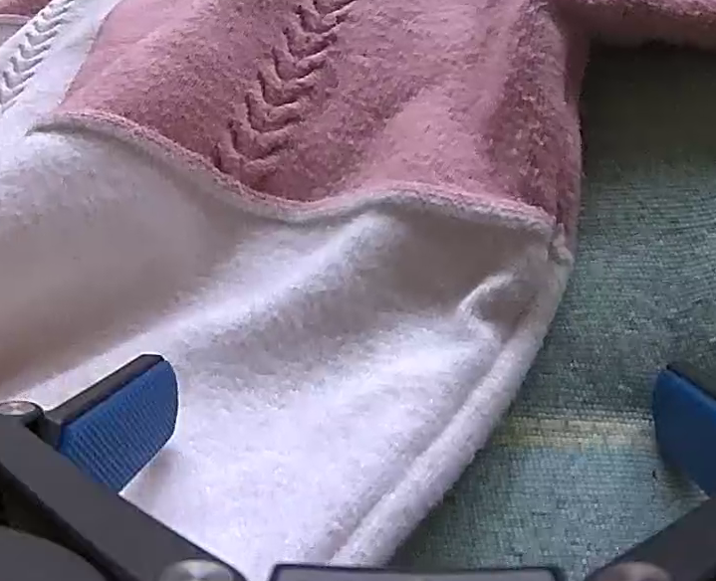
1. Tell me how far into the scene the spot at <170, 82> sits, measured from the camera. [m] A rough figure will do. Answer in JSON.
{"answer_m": 0.22}
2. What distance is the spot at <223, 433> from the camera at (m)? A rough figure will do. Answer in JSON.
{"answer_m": 0.16}
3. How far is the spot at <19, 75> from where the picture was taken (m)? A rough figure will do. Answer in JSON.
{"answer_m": 0.36}
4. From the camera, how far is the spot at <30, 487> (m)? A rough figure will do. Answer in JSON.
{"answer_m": 0.08}
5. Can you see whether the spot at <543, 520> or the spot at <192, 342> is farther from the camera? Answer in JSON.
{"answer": "spot at <192, 342>"}
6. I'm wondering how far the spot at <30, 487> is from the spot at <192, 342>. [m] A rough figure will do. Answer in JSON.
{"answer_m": 0.11}
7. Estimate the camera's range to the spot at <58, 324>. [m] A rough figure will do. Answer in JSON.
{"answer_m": 0.20}
